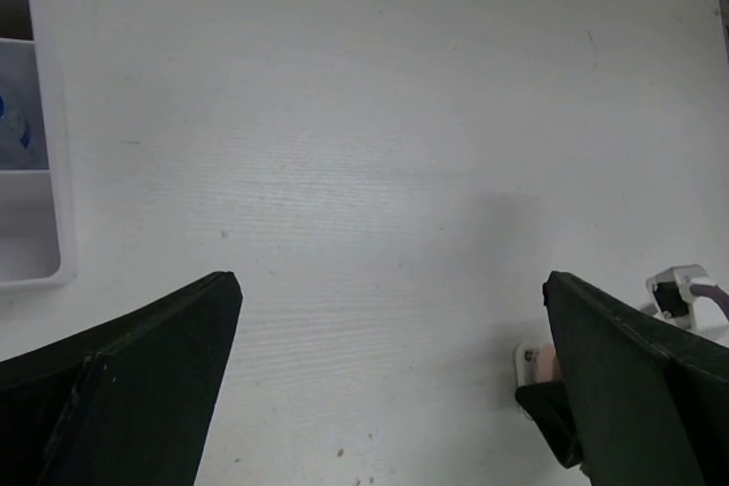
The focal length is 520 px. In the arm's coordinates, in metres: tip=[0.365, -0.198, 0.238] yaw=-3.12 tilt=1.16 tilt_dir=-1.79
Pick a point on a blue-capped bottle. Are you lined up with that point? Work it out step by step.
Blue-capped bottle: pixel (1, 121)
Spot straight below the gripper: (246, 312)
Error right in the picture ≈ -0.126 m
Error up in the picture ≈ 0.078 m
Picture right, in the arm's axes = (cos(yaw), sin(yaw)) = (cos(-3.12), sin(-3.12)) = (-1.000, -0.022)
Picture up, in the arm's axes = (-sin(yaw), cos(yaw)) = (0.022, -1.000)
Move = error right × picture right + error up × picture up = -0.126 × (-1.000, -0.022) + 0.078 × (0.022, -1.000) = (0.128, -0.075) m
Goal = tip + move = (0.365, -0.198) + (0.128, -0.075) = (0.493, -0.273) m
Length of the move = √(0.128² + (-0.075)²) = 0.148 m
Lined up (within 0.02 m)? 0.148 ≥ 0.02, so no
